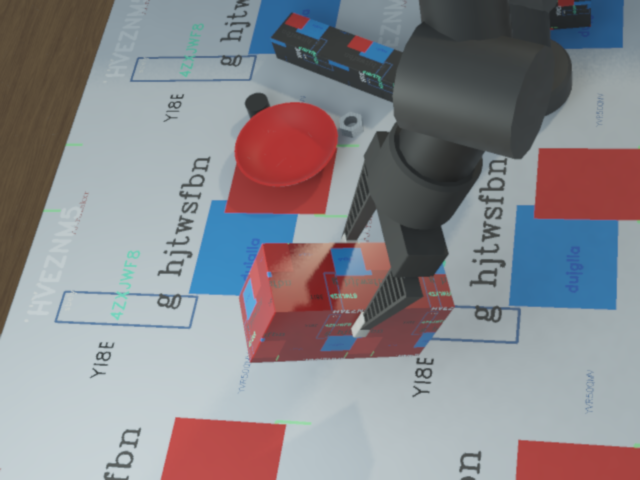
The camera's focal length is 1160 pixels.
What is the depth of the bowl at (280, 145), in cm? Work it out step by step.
Actual size ≈ 12.0 cm
Edge pixels: (236, 161), (335, 127)
Size in the image = √((335 − 236)² + (161 − 127)²) = 105 px
Depth = focal length × actual size / size in the image = 1160 × 12.0 / 105 = 132.6 cm
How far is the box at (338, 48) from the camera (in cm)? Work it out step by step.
Actual size ≈ 5.8 cm
Edge pixels: (328, 77), (345, 31)
Size in the image = √((345 − 328)² + (77 − 31)²) = 49 px
Depth = focal length × actual size / size in the image = 1160 × 5.8 / 49 = 137.3 cm
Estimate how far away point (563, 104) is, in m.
1.303
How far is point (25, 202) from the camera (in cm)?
234.8
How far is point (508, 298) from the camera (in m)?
1.181
